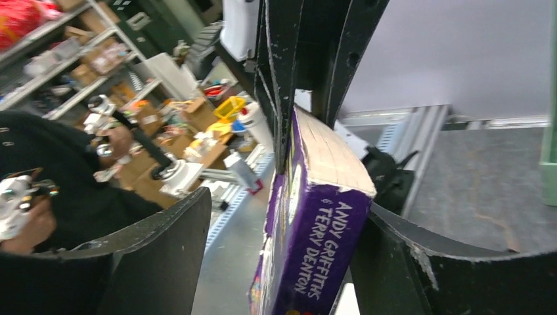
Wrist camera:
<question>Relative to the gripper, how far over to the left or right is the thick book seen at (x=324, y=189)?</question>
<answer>right by 1.8 centimeters</answer>
